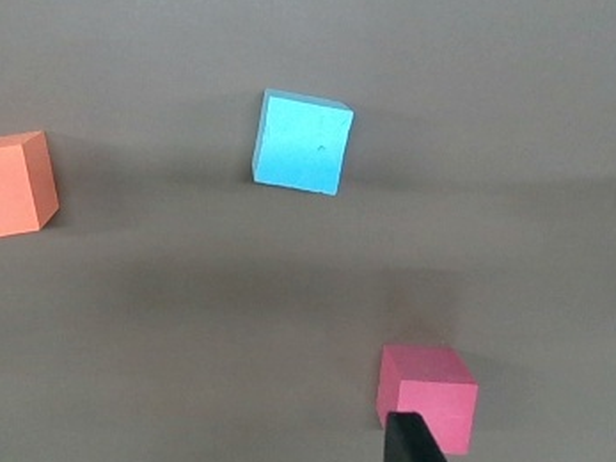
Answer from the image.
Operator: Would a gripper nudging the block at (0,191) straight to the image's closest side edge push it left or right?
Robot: left
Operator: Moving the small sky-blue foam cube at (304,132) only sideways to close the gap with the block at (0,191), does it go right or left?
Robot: left
